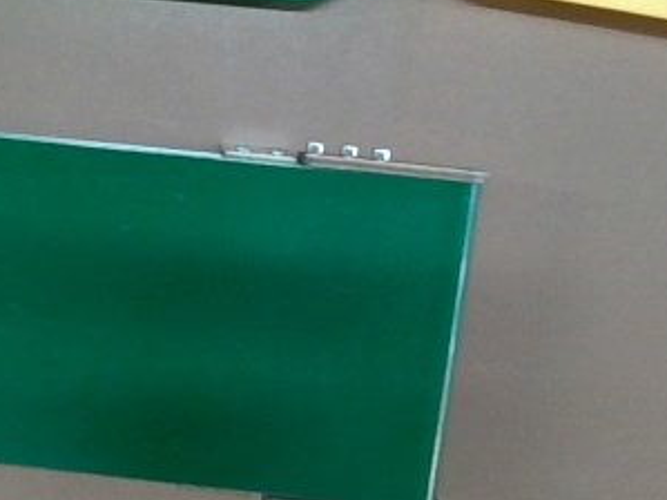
Q1. What is the distance between the camera and pixel (x=402, y=398)? (in cm) Return JSON.
A1. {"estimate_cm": 39.3}

Q2. For this image, determine the depth of pixel (x=619, y=39). (in cm) Return JSON.
A2. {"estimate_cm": 44.2}

Q3. Measure pixel (x=429, y=494) to pixel (x=652, y=30), straight line. (in cm) Return JSON.
A3. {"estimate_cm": 24.8}

Q4. Report the depth value at pixel (x=440, y=61). (in cm) Return JSON.
A4. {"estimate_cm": 43.6}

Q5. Could you check if pixel (x=442, y=52) is closer to the camera than 60 centimeters? Return JSON.
A5. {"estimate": true}

Q6. Depth of pixel (x=558, y=5) from the viewer? (in cm) Return JSON.
A6. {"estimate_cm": 43.6}

